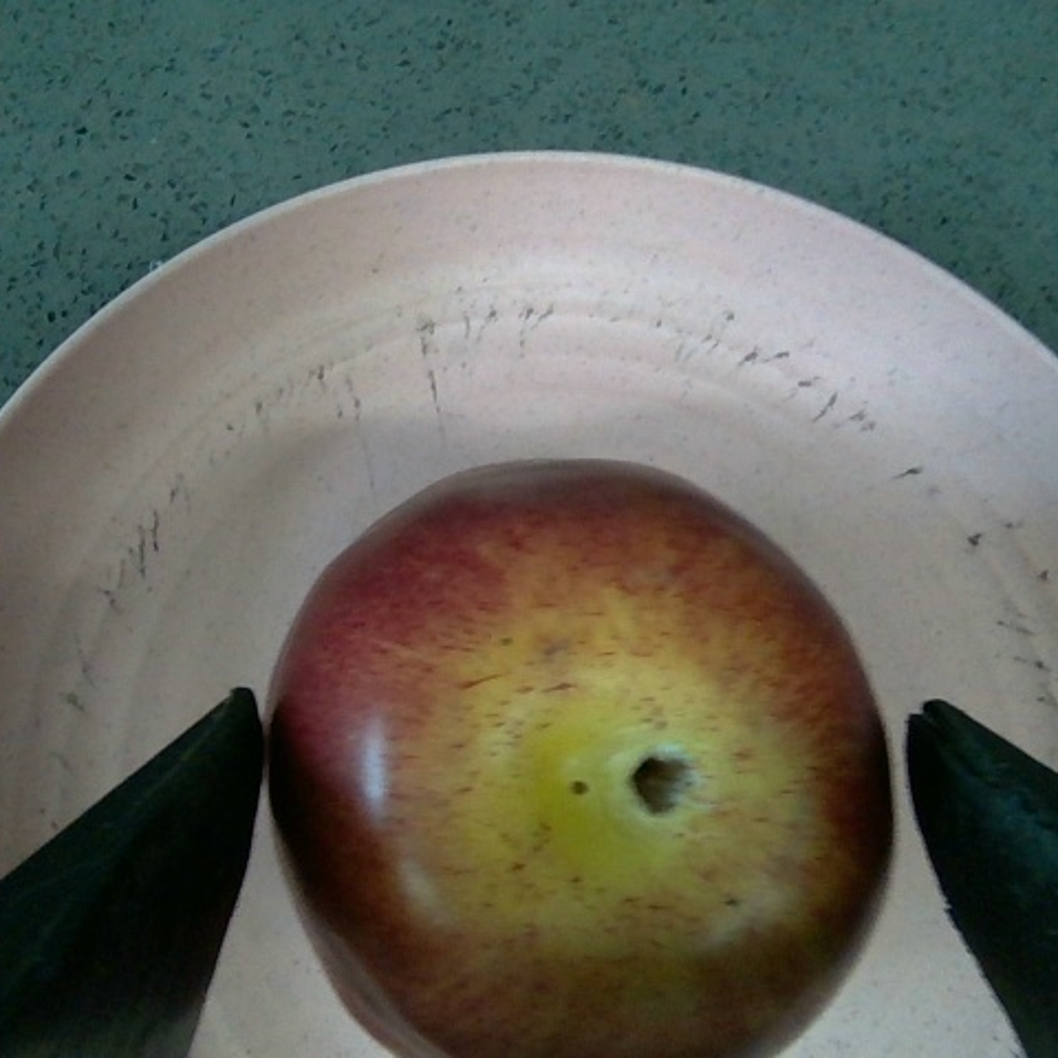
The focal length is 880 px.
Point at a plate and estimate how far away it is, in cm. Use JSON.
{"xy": [413, 325], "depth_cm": 17.5}
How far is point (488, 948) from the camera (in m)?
0.080
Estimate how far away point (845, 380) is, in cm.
18.2
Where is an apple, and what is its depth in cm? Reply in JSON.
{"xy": [578, 772], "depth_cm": 8.4}
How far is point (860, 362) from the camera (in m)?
0.181
